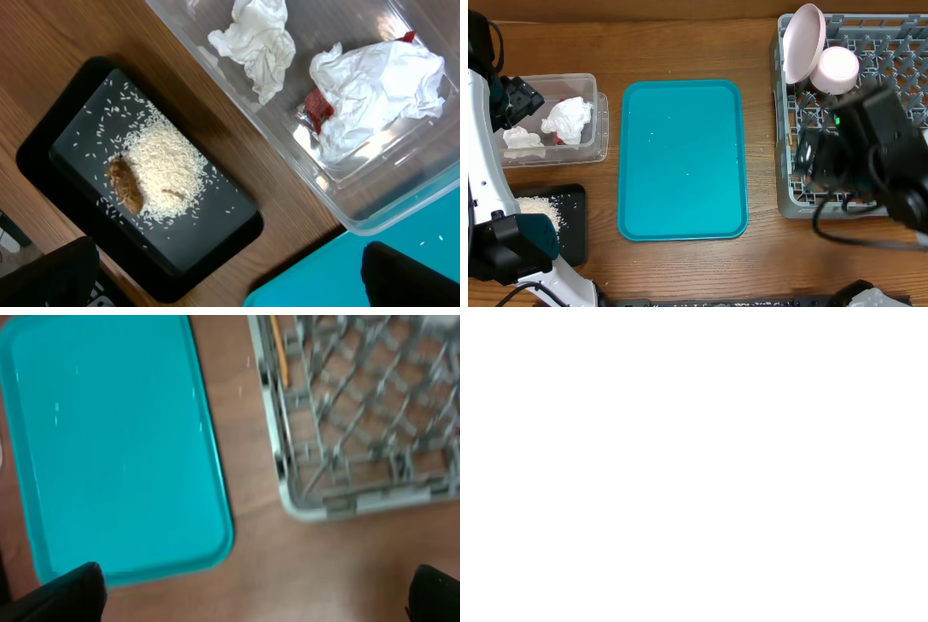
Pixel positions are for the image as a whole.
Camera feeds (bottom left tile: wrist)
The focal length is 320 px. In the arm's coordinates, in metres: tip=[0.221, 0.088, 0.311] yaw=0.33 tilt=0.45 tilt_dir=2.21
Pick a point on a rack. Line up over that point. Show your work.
Rack: pixel (387, 416)
Where the gripper would land: (289, 499)
Gap right in the image ≈ 0.112 m
Gap up in the image ≈ 0.094 m
Image right, in the arm's axes = (cos(yaw), sin(yaw)) = (cos(0.33), sin(0.33)) = (0.946, 0.324)
Image up, in the arm's axes = (-sin(yaw), cos(yaw)) = (-0.324, 0.946)
Move = gap right × image right + gap up × image up = 0.112 × (0.946, 0.324) + 0.094 × (-0.324, 0.946) = (0.075, 0.125) m
Goal = tip + move = (0.221, 0.088) + (0.075, 0.125) = (0.296, 0.213) m
Distance to move = √(0.075² + 0.125²) = 0.146 m
Lined up already (within 0.02 m)? 0.146 ≥ 0.02, so no
